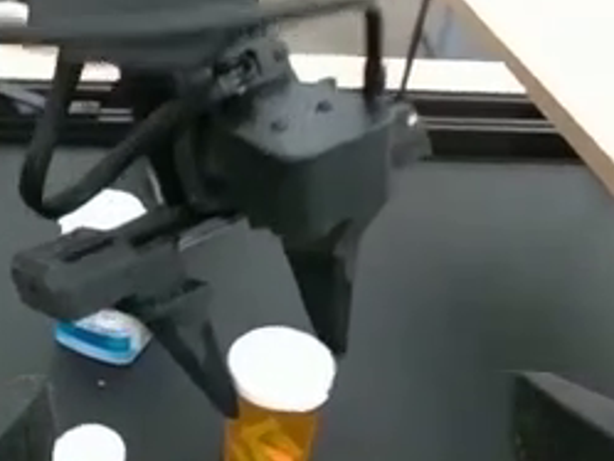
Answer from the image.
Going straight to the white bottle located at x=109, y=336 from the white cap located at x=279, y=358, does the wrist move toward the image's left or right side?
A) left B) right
A
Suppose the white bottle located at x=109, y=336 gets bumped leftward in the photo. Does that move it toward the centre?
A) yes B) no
B
